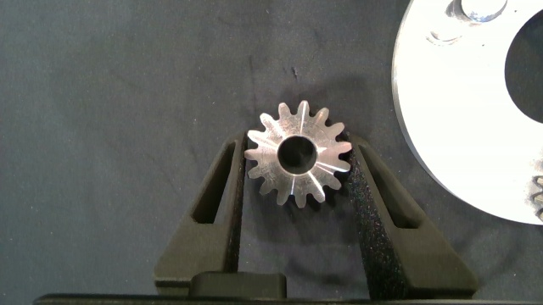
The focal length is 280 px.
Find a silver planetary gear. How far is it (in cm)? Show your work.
Pixel: (299, 151)
Edge pixels: (292, 194), (305, 101)
Size in pixels = √((305 − 292)² + (194 − 101)²) = 94 px
Physical size ≈ 3.9 cm
Depth = focal length × physical size / size in pixels = 280 × 3.9 / 94 = 11.6 cm
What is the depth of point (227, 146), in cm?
11.1
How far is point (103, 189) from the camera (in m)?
0.140
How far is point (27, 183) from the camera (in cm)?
14.2
